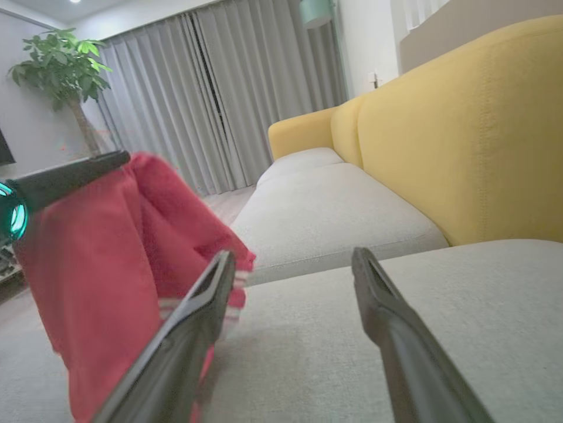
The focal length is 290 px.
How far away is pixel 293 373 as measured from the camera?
9.90 inches

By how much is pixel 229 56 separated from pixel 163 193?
3668 millimetres

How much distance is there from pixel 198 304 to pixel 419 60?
64.89 inches

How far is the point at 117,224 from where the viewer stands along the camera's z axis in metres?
0.222

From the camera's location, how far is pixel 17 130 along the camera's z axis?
255.6 centimetres

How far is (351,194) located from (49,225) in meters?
0.779

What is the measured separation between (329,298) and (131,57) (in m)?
4.119

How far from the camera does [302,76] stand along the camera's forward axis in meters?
3.462

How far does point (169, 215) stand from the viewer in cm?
27.5

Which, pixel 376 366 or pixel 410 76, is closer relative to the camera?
pixel 376 366

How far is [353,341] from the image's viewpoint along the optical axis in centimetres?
27.4

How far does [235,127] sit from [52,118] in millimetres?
1864

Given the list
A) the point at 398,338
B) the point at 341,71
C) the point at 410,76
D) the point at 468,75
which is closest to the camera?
the point at 398,338

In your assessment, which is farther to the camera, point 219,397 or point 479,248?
point 479,248

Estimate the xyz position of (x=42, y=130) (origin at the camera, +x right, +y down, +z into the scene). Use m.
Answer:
(-2.277, -0.768, 2.813)

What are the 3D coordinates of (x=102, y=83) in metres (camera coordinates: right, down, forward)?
(-1.782, -1.266, 2.984)

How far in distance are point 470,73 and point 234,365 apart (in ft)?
1.919

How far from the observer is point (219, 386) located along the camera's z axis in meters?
0.258

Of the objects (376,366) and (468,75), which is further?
(468,75)

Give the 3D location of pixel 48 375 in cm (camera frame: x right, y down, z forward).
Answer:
(-29.3, 20.4, 34.3)

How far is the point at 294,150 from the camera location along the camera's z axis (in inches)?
111.38

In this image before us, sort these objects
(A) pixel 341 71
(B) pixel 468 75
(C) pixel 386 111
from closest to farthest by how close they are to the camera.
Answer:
(B) pixel 468 75 → (C) pixel 386 111 → (A) pixel 341 71

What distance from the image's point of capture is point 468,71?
0.507m
